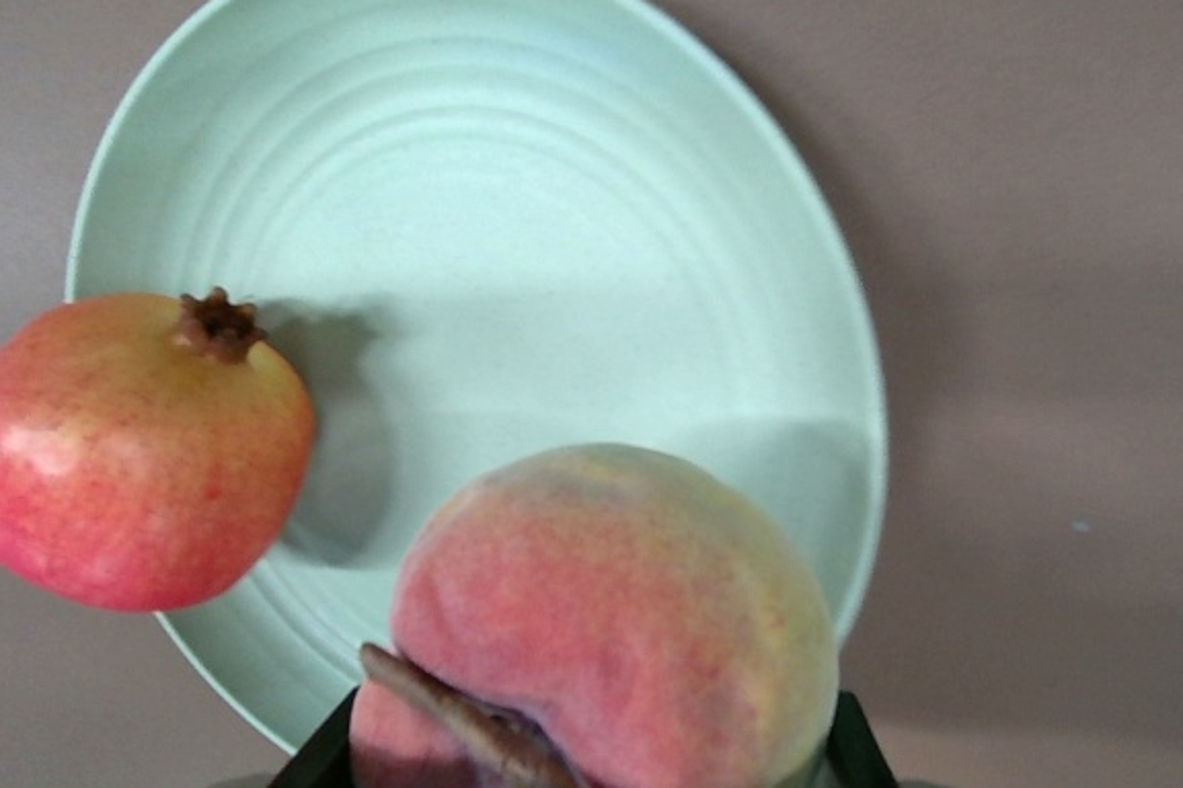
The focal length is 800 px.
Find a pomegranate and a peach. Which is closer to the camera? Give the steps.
Pomegranate: at (157, 427), depth ≈ 17.5 cm
Peach: at (619, 633), depth ≈ 11.2 cm
Depths: 11.2 < 17.5
Answer: peach
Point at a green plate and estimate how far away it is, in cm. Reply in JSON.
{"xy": [514, 218], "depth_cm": 20.4}
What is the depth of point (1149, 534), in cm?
18.3
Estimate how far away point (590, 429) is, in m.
0.213
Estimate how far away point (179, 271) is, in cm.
22.7
